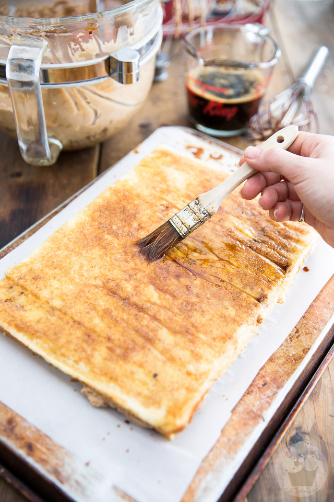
<question>Roughly how far is the wire whisk seen at [290, 104] from the pastry brush seen at [205, 204] in the actual scene?</question>
<answer>265 mm</answer>
<question>gripper aperture needed for the glass measuring cup?</question>
<answer>98 mm</answer>
<question>Along the viewing direction, how far away is the wooden brush handle seen at [245, 170]?</question>
<answer>479 mm</answer>
<question>Estimate the wire whisk's real width, not how big it looks in the image.</question>
<answer>67 mm</answer>
<question>I need the length of the glass container rim seen at [230, 61].</question>
<answer>117 mm</answer>
